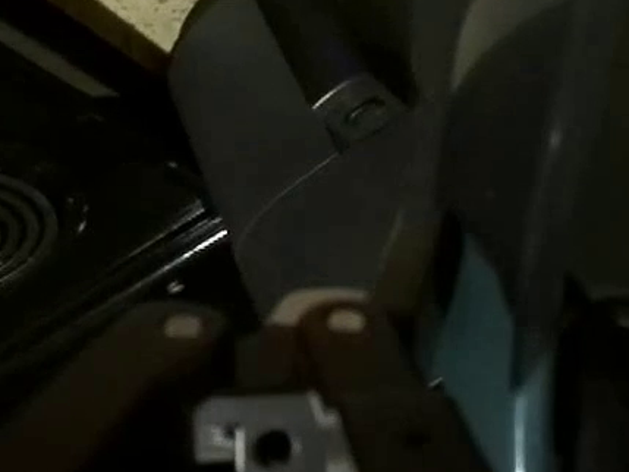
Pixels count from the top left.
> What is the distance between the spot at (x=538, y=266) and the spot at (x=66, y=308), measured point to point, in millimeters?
approximately 663 mm
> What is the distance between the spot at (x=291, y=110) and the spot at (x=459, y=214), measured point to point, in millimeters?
approximately 412 mm
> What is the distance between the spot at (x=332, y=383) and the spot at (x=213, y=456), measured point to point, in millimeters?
approximately 14 mm
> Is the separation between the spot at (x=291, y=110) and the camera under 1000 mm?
yep
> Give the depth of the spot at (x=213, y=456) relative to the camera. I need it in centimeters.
approximately 11.1 cm
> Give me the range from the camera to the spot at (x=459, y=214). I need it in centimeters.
approximately 14.7 cm
